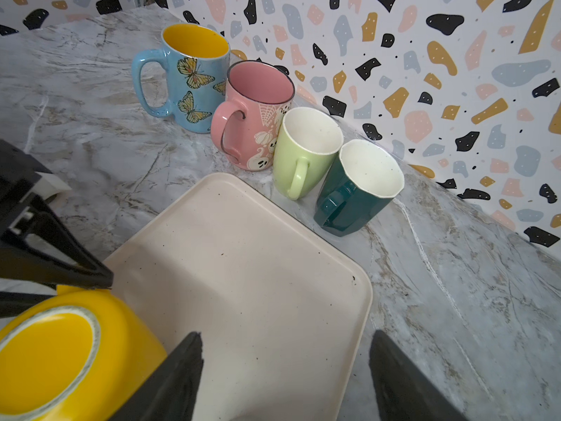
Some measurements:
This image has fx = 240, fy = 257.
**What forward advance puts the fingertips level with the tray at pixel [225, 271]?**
15.7 centimetres

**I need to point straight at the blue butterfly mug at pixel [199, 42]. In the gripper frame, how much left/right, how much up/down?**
left 12.2 centimetres; up 13.4 centimetres

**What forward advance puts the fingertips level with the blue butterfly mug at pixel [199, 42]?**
34.9 centimetres

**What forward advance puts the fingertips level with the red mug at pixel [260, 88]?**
31.3 centimetres

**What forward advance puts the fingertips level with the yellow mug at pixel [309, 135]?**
28.6 centimetres

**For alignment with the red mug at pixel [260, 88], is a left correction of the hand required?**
yes

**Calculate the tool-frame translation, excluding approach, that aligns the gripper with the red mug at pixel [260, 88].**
left 3.3 centimetres; up 7.8 centimetres

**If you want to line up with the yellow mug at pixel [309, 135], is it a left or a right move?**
right

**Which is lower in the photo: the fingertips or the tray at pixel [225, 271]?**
the fingertips

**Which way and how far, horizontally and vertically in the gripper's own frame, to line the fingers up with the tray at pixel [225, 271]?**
left 6.9 centimetres; down 10.0 centimetres

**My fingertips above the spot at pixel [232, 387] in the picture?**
yes

